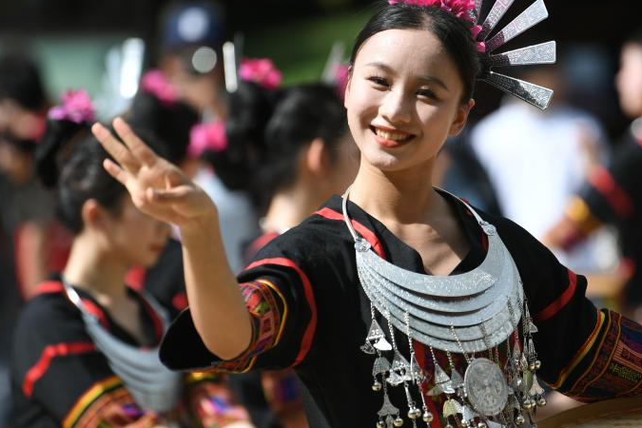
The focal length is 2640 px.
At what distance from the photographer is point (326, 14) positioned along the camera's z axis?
26832mm

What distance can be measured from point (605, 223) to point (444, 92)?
6091 millimetres

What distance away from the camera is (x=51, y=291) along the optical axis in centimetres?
566

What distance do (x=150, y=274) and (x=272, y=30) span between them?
1899 cm

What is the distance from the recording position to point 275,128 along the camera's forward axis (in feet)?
22.1

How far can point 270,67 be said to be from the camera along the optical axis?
7.68 m

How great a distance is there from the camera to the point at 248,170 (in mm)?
7347

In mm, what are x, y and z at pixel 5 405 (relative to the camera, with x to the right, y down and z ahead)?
(-1288, 782, 10825)

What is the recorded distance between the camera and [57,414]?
5355mm

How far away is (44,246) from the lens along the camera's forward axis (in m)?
11.1

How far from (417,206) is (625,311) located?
596cm

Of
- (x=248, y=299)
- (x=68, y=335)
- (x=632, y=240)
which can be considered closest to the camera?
(x=248, y=299)

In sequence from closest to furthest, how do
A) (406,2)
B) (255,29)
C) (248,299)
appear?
(248,299)
(406,2)
(255,29)

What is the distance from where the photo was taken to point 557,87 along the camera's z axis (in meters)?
13.6

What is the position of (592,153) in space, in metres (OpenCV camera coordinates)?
(1.33, -0.30, 12.98)

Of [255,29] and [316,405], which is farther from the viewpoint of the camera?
[255,29]

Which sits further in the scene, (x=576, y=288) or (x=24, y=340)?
(x=24, y=340)

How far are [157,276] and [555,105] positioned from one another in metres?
6.73

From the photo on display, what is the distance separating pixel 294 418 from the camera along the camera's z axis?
243 inches

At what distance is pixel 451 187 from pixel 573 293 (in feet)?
23.2

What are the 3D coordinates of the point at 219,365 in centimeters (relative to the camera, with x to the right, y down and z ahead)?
(-14, 21, 366)

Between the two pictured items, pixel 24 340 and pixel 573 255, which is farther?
pixel 573 255

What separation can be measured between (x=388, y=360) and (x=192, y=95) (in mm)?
6398
